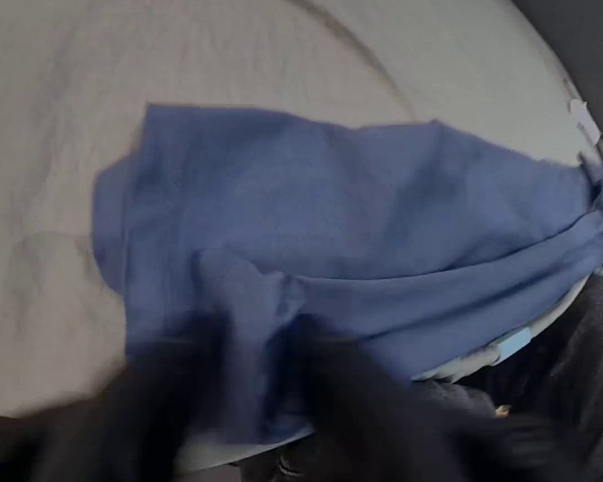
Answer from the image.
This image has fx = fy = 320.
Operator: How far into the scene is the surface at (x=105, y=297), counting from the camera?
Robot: approximately 11.2 cm
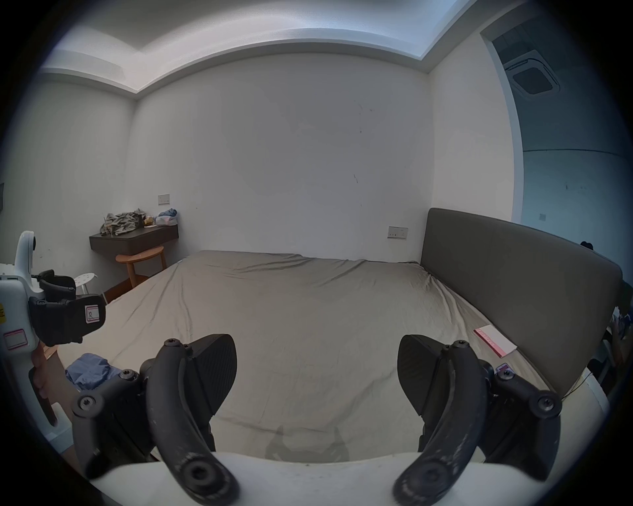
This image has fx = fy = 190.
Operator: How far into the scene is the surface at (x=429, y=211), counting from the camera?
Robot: approximately 134.6 cm
